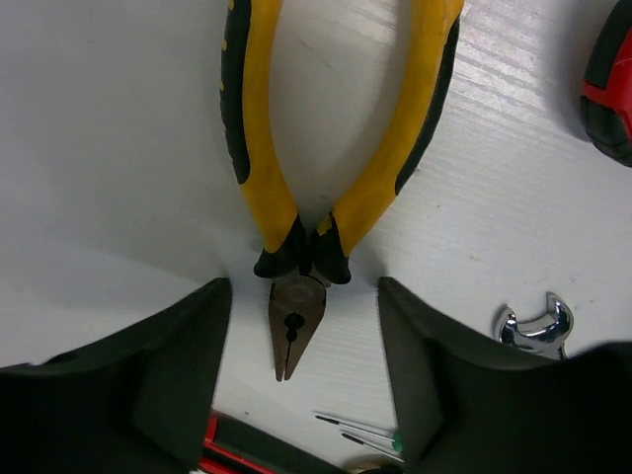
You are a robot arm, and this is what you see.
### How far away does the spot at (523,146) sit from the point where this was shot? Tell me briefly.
Depth: 11.9 cm.

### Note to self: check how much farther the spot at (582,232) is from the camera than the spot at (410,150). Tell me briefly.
About 3.0 cm further away.

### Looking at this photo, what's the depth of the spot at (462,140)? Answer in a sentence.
I'd say 11.7 cm.

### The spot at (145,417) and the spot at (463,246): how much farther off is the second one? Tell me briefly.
By about 6.7 cm.

